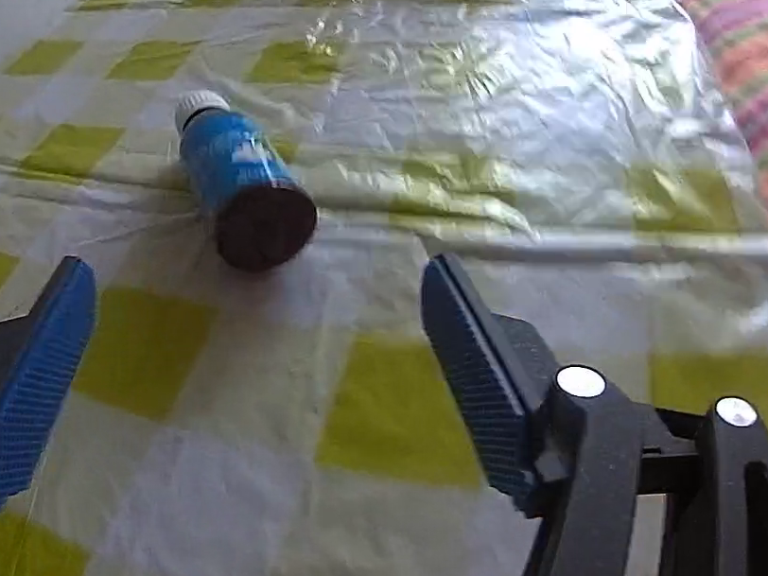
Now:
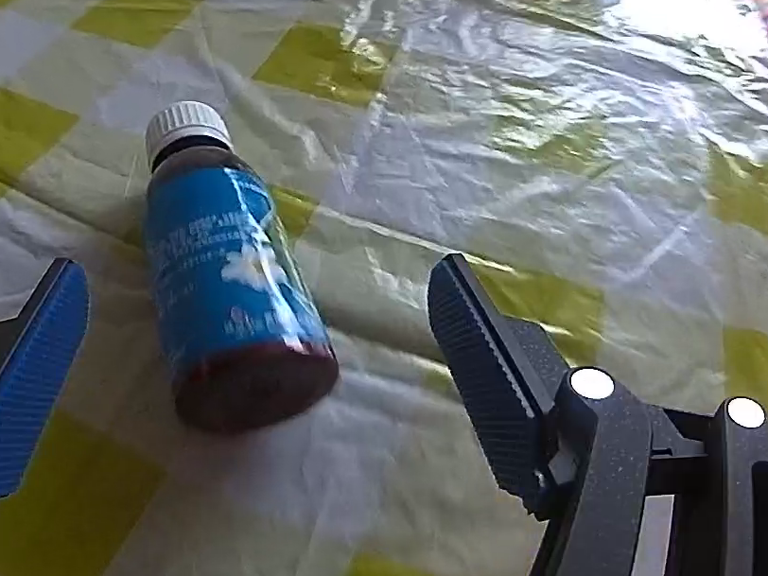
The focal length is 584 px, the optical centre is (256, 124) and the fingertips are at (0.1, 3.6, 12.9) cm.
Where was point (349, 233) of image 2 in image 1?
[323, 155]
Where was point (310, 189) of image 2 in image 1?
[292, 137]
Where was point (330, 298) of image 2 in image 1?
[315, 190]
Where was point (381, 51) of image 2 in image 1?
[335, 48]
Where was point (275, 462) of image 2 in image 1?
[291, 290]
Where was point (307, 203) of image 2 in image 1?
[291, 145]
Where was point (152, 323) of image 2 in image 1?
[200, 225]
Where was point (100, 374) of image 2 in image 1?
[166, 263]
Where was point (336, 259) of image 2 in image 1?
[315, 170]
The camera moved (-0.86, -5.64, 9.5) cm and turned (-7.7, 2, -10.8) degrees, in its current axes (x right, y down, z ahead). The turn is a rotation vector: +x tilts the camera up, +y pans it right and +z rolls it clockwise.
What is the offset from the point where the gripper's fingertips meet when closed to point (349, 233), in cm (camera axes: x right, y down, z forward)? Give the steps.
Match in image 1: (323, 155)
Lens distortion: small
Corrected for the turn = (323, 155) rotated by (7.7, -2, 10.8) degrees = (303, 87)
Shift in y = 87 − 233 = -146 px
Pixels from centre = 87 − 124 = -37 px
Depth = (focal length × move down − pixels from centre × move ahead) / shift = (584 × (-5.64) − (-37) × 9.5) / (-146) = (-3293.76 − (-351.5)) / (-146) = -2942.26 / (-146) = 20.2 cm
Right of the camera = (x − centre x) × depth / focal length = (349 − 256) × 20.2 / 584 = 3.2 cm
Down from the camera = (y − centre y) × depth / focal length = (233 − 124) × 20.2 / 584 = 3.8 cm
Offset = (right, down, depth) − fingertips = (3.2, 3.8, 20.2) − (0.1, 3.6, 12.9) = (3.1, 0.2, 7.3) cm
Between the fingers? no
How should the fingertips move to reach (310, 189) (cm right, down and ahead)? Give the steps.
Match in image 1: (292, 137)
Lens distortion: small
Corrected for the turn = (292, 137) rotated by (7.7, -2, 10.8) degrees = (276, 63)
Shift in y = 63 − 189 = -126 px
Pixels from centre = 63 − 124 = -61 px
Depth = (focal length × move down − pixels from centre × move ahead) / shift = (584 × (-5.64) − (-61) × 9.5) / (-126) = (-3293.76 − (-579.5)) / (-126) = -2714.26 / (-126) = 21.5 cm
Right of the camera = (x − centre x) × depth / focal length = (310 − 256) × 21.5 / 584 = 2.0 cm
Down from the camera = (y − centre y) × depth / focal length = (189 − 124) × 21.5 / 584 = 2.4 cm
Offset = (right, down, depth) − fingertips = (2.0, 2.4, 21.5) − (0.1, 3.6, 12.9) = (1.9, -1.2, 8.6) cm
Between the fingers? no
